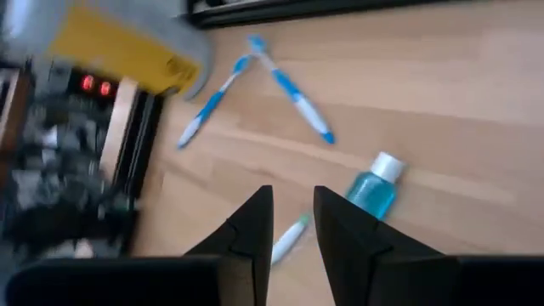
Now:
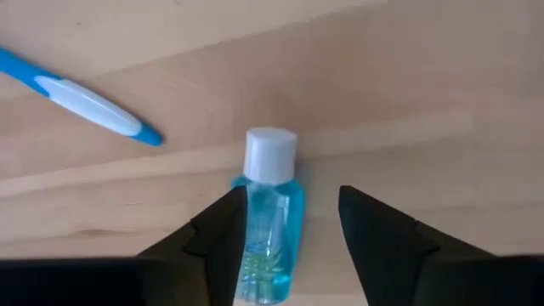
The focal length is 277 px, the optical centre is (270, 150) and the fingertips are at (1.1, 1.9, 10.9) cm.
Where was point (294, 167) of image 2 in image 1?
[395, 181]
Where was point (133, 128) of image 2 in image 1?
[324, 131]
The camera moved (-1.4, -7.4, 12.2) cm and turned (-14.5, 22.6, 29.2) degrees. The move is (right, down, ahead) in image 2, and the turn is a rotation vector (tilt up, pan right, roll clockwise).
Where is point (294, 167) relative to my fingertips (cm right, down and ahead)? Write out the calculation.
In image 1: (395, 181)
Lens distortion: small
With the camera's turn undone = (395, 181) rotated by (14.5, -22.6, -29.2) degrees = (266, 78)
Shift in y = 78 − 167 = -89 px
Pixels from centre = 78 − 150 = -72 px
Depth = (focal length × move down − pixels from centre × move ahead) / shift = (277 × (-7.4) − (-72) × 12.2) / (-89) = (-2049.8 − (-878.4)) / (-89) = -1171.4 / (-89) = 13.2 cm
Right of the camera = (x − centre x) × depth / focal length = (294 − 270) × 13.2 / 277 = 1.1 cm
Down from the camera = (y − centre y) × depth / focal length = (167 − 150) × 13.2 / 277 = 0.8 cm
From the fingertips = (right, down, depth) − fingertips = (1.1, 0.8, 13.2) − (1.1, 1.9, 10.9) = (0.0, -1.1, 2.3) cm
Between the fingers? no
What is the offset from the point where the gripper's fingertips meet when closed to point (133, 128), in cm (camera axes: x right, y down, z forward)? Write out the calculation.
In image 1: (324, 131)
Lens distortion: small
With the camera's turn undone = (324, 131) rotated by (14.5, -22.6, -29.2) degrees = (181, 62)
Shift in y = 62 − 128 = -66 px
Pixels from centre = 62 − 150 = -88 px
Depth = (focal length × move down − pixels from centre × move ahead) / shift = (277 × (-7.4) − (-88) × 12.2) / (-66) = (-2049.8 − (-1073.6)) / (-66) = -976.2 / (-66) = 14.8 cm
Right of the camera = (x − centre x) × depth / focal length = (133 − 270) × 14.8 / 277 = -7.3 cm
Down from the camera = (y − centre y) × depth / focal length = (128 − 150) × 14.8 / 277 = -1.2 cm
From the fingertips = (right, down, depth) − fingertips = (-7.3, -1.2, 14.8) − (1.1, 1.9, 10.9) = (-8.4, -3.1, 3.9) cm
Between the fingers? no
